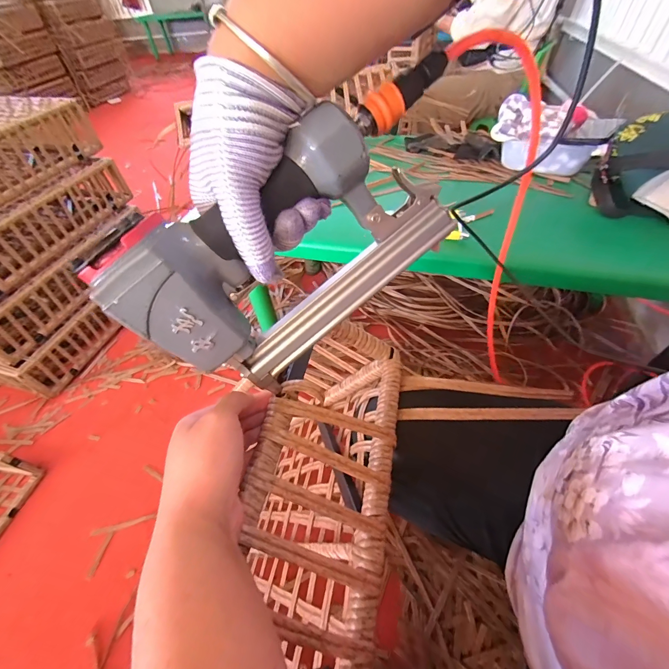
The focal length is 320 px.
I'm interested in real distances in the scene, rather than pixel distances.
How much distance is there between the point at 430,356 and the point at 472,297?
0.875 feet

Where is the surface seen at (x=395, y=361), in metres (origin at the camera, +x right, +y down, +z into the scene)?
(0.073, 0.033, 0.387)

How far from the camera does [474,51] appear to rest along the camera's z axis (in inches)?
52.01

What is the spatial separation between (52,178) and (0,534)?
997mm

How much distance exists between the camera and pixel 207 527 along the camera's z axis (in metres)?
0.175

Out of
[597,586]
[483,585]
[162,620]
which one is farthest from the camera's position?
[483,585]

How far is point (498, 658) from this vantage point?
60.4cm

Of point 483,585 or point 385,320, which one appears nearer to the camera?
point 483,585

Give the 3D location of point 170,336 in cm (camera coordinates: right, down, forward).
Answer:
(-10.7, 0.1, 21.1)

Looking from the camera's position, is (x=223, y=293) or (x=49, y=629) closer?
(x=223, y=293)

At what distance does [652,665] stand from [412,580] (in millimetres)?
669

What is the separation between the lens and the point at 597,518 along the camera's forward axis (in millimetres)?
179

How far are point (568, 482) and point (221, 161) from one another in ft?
0.959

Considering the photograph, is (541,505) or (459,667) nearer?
(541,505)

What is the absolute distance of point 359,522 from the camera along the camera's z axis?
0.864 ft

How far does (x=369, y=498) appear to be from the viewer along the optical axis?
0.295m

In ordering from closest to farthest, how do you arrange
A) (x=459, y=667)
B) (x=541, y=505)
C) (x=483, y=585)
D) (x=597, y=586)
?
(x=597, y=586), (x=541, y=505), (x=459, y=667), (x=483, y=585)

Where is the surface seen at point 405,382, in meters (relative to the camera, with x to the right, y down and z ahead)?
(0.086, 0.058, 0.387)

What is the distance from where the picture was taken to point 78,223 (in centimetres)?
103.8

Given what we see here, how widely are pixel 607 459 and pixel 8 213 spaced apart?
130.3 cm

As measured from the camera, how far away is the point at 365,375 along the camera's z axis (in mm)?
429

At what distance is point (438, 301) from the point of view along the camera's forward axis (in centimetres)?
112.3

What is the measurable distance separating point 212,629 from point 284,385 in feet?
0.565
